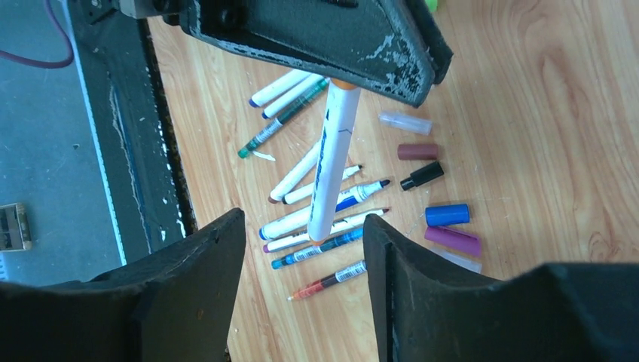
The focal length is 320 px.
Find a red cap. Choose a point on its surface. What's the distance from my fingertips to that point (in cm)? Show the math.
Where the fingertips would meet: at (303, 218), depth ≈ 14.9 cm
Red cap: at (422, 151), depth ≈ 25.3 cm
Ahead = object depth − fingertip depth = 25.3 − 14.9 = 10.4 cm
Right of the fingertips ≈ 8.9 cm
Down from the fingertips ≈ -4.0 cm
Straight-line distance = √(ahead² + right² + down²) = √(10.4² + 8.9² + (-4.0)²) = 14.3 cm
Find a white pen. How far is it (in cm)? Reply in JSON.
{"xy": [302, 192], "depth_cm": 30.3}
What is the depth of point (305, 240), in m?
0.305
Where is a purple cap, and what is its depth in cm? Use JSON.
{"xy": [451, 237], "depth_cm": 25.0}
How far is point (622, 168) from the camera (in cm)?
20.9
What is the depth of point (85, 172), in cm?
45.3
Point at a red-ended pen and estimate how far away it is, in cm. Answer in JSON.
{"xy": [356, 269], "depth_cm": 28.6}
